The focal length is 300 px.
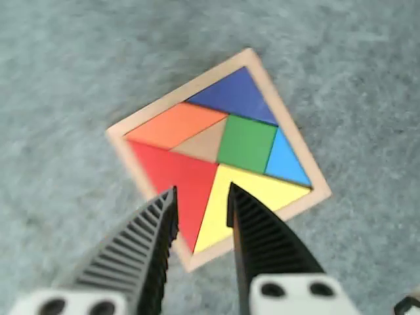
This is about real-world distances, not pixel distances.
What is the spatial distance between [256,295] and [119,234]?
1.89 inches

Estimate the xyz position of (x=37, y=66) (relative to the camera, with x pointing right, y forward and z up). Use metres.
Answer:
(-0.129, 0.224, 0.069)

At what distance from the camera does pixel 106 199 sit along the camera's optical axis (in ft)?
0.741

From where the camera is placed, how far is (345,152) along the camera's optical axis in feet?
0.719

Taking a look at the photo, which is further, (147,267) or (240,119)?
(240,119)

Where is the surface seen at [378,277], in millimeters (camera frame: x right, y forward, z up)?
(128, 222, -89)

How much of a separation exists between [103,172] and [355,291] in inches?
8.25

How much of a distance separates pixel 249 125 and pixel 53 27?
0.164m

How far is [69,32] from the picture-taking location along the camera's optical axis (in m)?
0.222

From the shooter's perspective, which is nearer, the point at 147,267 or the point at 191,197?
the point at 147,267

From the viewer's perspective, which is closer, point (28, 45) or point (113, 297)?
point (113, 297)

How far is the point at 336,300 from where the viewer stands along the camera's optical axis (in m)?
0.071

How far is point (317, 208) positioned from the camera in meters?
0.222

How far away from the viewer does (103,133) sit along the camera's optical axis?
22.5 centimetres

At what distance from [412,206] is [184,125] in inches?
7.00

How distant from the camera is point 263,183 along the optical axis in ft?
0.702

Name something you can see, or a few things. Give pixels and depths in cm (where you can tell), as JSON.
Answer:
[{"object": "square wooden tray", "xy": [115, 134], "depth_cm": 21.6}, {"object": "orange parallelogram", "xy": [176, 124], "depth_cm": 21.4}, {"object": "yellow triangle", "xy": [264, 188], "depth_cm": 21.4}, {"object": "red triangle", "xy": [180, 181]}, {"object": "light blue triangle", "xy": [286, 164], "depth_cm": 21.3}, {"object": "brown triangle", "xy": [203, 145], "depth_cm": 21.4}]

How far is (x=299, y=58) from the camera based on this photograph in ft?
0.712
